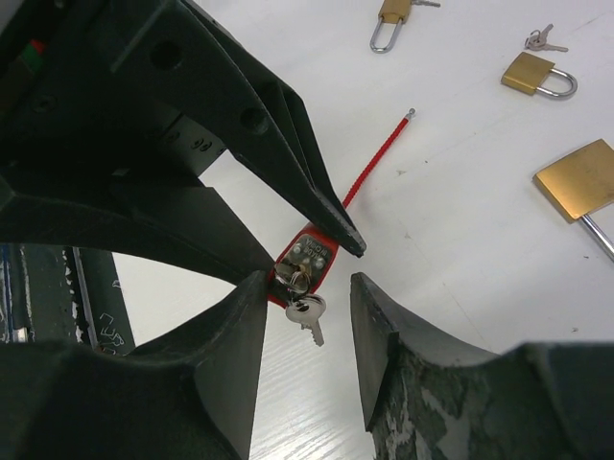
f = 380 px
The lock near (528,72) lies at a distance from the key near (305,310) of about 32 cm.
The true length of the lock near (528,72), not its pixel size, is 6 cm.
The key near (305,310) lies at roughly 15 cm from the camera.
